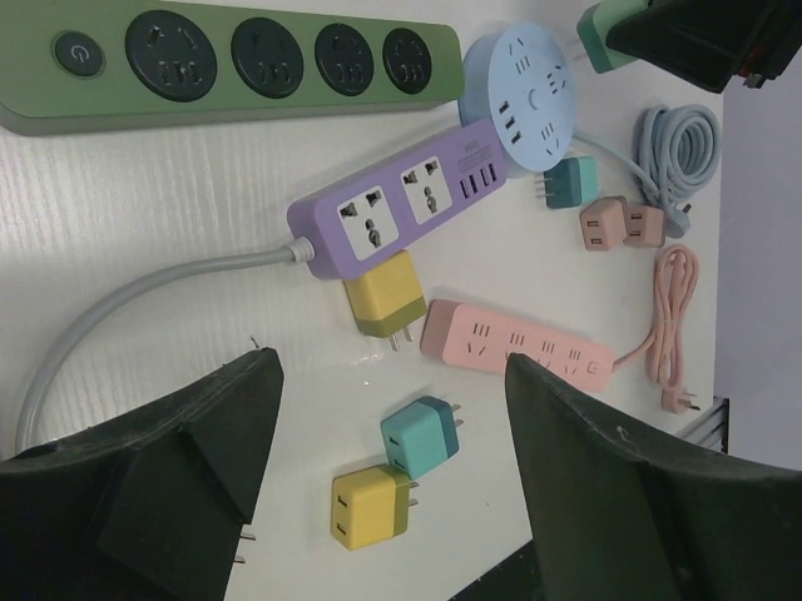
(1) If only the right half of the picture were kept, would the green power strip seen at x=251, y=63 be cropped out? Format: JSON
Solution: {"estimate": "yes"}
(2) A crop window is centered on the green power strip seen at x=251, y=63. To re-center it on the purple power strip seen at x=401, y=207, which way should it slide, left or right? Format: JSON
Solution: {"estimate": "right"}
